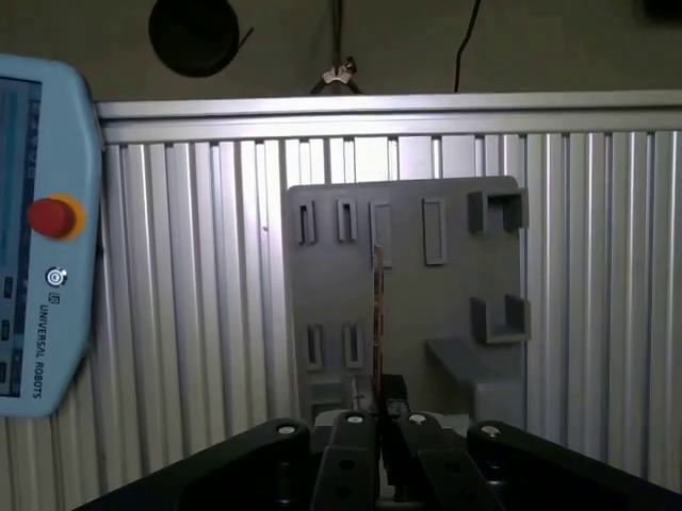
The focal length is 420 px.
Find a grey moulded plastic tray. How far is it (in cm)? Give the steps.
Location: (455, 313)
Edge pixels: (292, 305), (524, 300)
Size in pixels = √((524 - 292)² + (305 - 300)²) = 232 px
Real size ≈ 19.9 cm
Depth = focal length · real size / size in pixels = 420 · 19.9 / 232 = 36.0 cm
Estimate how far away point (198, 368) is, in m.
0.38
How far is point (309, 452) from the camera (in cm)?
11.0
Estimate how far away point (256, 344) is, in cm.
38.1
